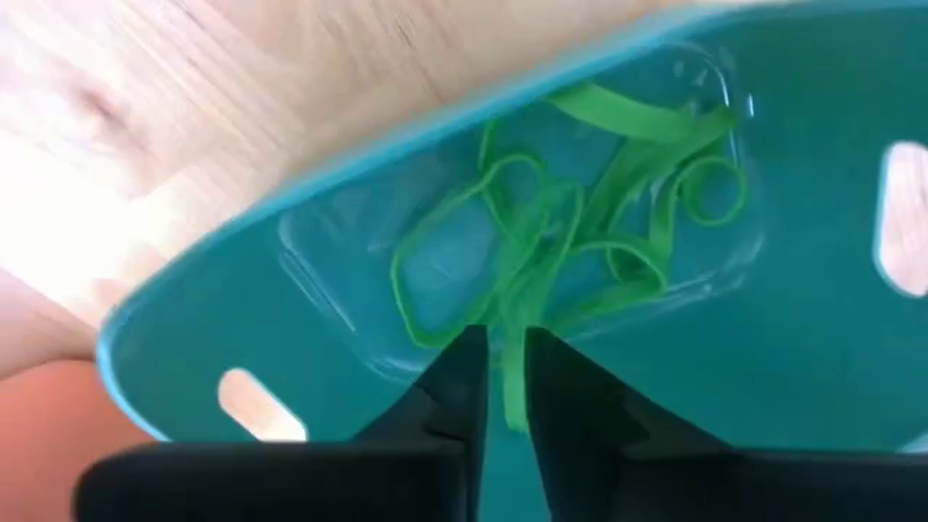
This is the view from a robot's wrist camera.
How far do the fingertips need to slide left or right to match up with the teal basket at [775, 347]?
Probably 0.071 m to the right.
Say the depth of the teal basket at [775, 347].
It's roughly 0.122 m from the lens.
